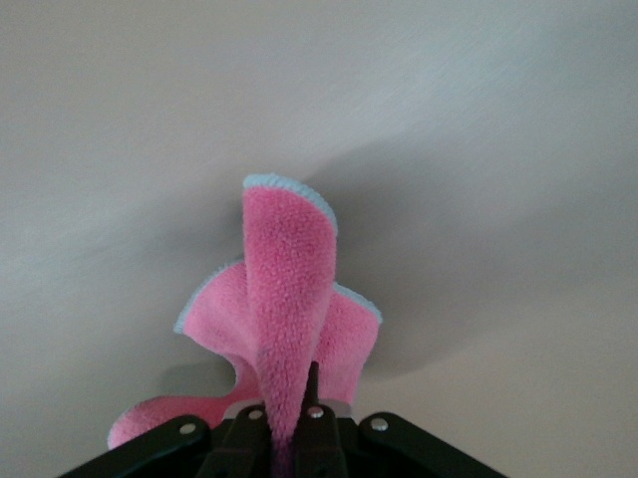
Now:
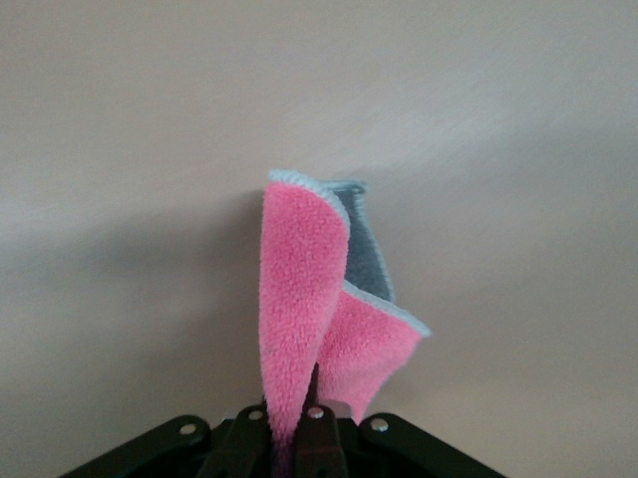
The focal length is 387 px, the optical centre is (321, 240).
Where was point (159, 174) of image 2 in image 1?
[100, 211]
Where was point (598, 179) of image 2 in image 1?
[512, 129]
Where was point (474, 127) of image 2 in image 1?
[365, 107]
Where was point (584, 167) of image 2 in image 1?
[494, 120]
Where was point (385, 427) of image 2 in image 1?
on the gripper
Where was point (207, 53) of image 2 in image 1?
[110, 98]
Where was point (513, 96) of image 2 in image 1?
[401, 64]
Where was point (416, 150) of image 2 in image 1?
[312, 142]
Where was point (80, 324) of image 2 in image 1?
[75, 339]
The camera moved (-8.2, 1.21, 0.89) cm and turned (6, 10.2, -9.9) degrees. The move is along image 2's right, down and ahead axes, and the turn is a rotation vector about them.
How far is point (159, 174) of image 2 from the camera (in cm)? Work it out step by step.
Same point in image 1: (100, 211)
Lens distortion: small
Without the rotation = (100, 211) rotated by (-6, -10.2, 9.9) degrees = (6, 202)
Shift in x = 6 - 159 = -153 px
Pixels from centre = 6 - 321 = -315 px
Depth = (focal length * move right - pixels from centre * move ahead) / shift = (387 * (-8.2) - (-315) * 0.89) / (-153) = (-3173.4 - (-280.35)) / (-153) = -2893.05 / (-153) = 18.9 cm
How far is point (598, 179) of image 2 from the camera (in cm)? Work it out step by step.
Same point in image 1: (512, 129)
Lens distortion: small
Without the rotation = (512, 129) rotated by (-6, -10.2, 9.9) degrees = (441, 203)
Shift in x = 441 - 598 = -157 px
Pixels from centre = 441 - 321 = 120 px
Depth = (focal length * move right - pixels from centre * move ahead) / shift = (387 * (-8.2) - 120 * 0.89) / (-157) = (-3173.4 - 106.8) / (-157) = -3280.2 / (-157) = 20.9 cm
